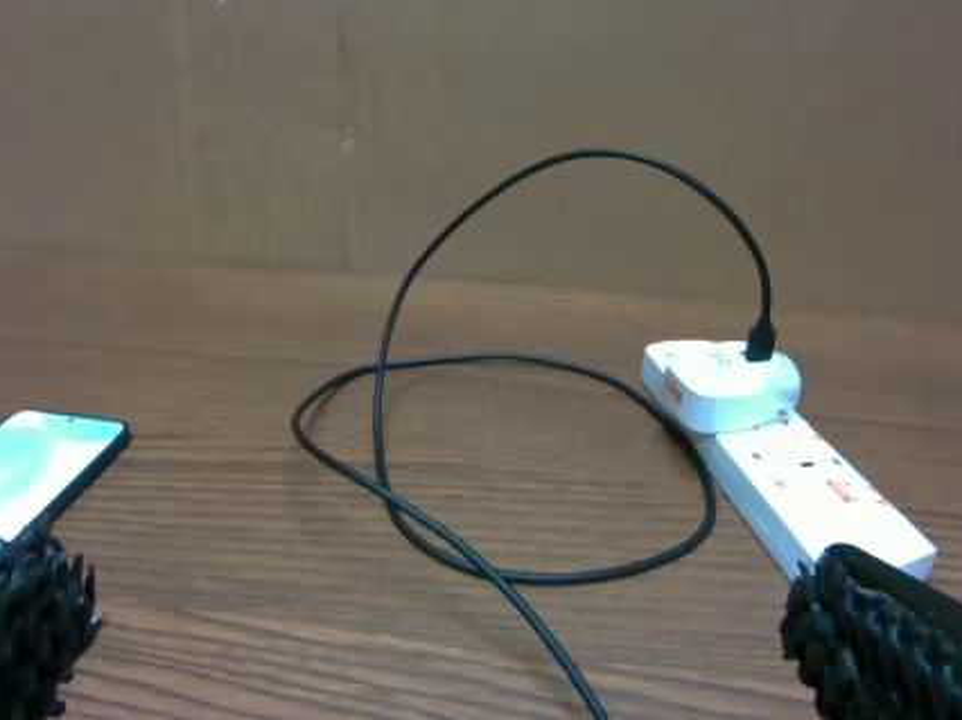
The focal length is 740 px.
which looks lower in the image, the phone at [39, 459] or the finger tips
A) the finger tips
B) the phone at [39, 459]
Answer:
A) the finger tips
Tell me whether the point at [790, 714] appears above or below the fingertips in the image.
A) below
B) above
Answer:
A) below
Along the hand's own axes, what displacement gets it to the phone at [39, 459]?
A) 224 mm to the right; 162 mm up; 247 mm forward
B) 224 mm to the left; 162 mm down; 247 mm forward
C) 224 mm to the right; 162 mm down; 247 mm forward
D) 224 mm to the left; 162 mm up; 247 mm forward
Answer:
B) 224 mm to the left; 162 mm down; 247 mm forward
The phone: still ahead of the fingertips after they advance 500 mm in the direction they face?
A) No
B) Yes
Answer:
A) No
